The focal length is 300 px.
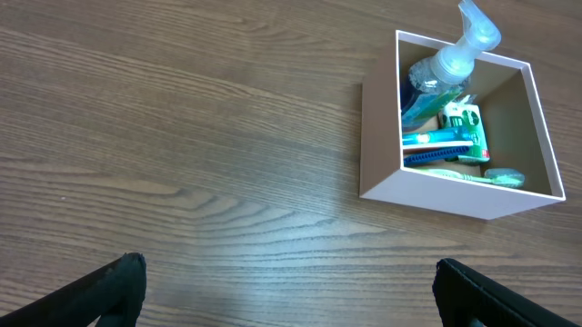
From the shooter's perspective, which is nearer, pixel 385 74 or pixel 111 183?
pixel 111 183

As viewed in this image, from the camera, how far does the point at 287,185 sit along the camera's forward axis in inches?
14.27

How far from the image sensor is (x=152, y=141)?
0.352 metres

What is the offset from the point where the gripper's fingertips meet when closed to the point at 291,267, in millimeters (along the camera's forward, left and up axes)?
(232, 0, -81)

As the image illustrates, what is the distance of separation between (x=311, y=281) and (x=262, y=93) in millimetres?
249

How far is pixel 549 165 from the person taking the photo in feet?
1.057

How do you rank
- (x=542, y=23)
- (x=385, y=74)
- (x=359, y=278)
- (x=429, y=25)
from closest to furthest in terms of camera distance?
(x=359, y=278) → (x=385, y=74) → (x=429, y=25) → (x=542, y=23)

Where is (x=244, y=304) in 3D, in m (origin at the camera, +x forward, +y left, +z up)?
(0.304, 0.049, -0.145)

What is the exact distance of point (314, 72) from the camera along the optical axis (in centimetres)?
43.9

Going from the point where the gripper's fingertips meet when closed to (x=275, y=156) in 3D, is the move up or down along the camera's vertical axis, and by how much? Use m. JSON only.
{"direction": "up", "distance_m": 0.044}

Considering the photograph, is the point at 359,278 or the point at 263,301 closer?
the point at 263,301

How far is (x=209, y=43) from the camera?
424mm

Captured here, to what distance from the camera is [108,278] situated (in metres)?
0.076

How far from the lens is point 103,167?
33.0 centimetres

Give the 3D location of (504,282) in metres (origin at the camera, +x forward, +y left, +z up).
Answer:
(0.367, -0.267, -0.148)

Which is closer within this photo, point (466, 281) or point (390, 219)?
point (466, 281)

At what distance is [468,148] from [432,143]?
5.3 cm

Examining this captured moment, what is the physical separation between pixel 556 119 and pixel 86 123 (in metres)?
0.710

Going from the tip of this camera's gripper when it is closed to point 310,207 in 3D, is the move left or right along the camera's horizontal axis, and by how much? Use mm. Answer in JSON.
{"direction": "right", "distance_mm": 23}

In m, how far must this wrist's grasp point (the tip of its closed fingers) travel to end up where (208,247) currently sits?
0.247

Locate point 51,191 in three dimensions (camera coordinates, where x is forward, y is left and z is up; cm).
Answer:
(31.1, 25.6, -2.8)

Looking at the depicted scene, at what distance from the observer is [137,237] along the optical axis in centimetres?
31.0

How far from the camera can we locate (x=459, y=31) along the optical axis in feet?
1.771

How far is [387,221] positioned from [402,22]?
36.5 centimetres

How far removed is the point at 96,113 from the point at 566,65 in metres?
0.797

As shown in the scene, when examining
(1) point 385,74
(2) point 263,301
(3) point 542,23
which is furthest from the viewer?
(3) point 542,23

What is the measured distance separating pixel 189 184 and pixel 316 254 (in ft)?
0.544
